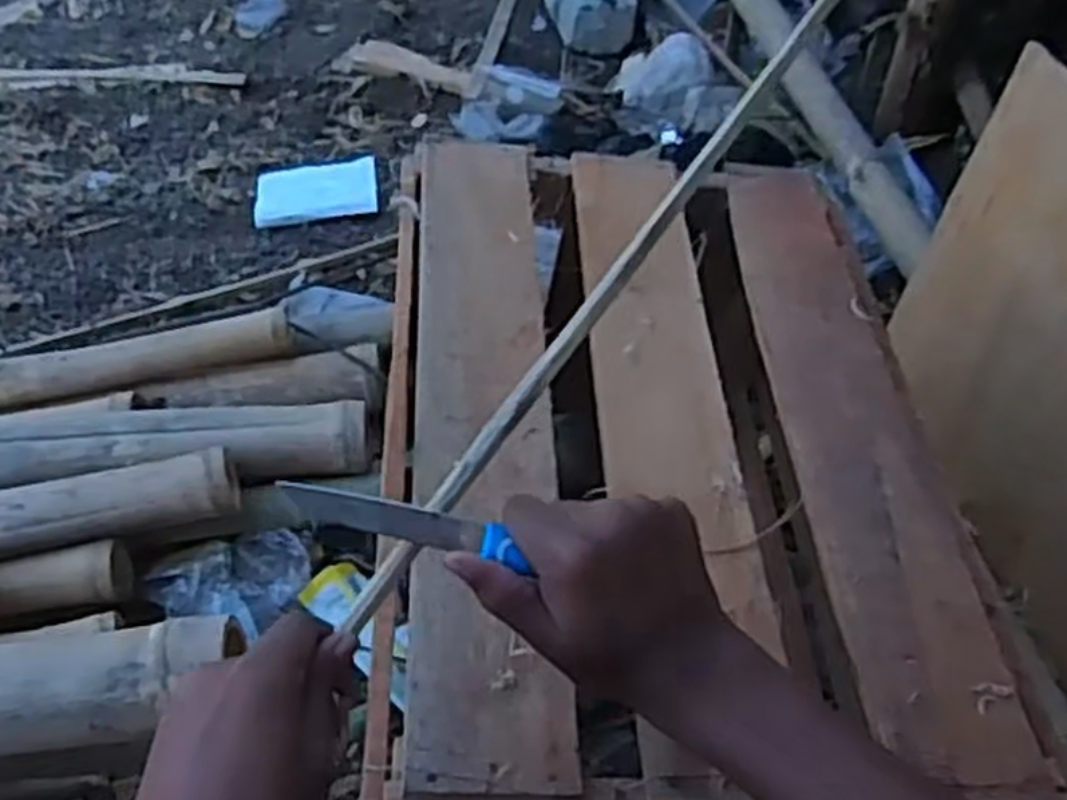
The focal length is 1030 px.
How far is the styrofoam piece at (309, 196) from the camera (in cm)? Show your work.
Endpoints: (254, 201), (379, 184)
True size ≈ 18.6 cm
Size in pixels = √((379 - 254)² + (201 - 184)²) = 126 px
Depth = focal length × true size / size in pixels = 1030 × 18.6 / 126 = 152.0 cm
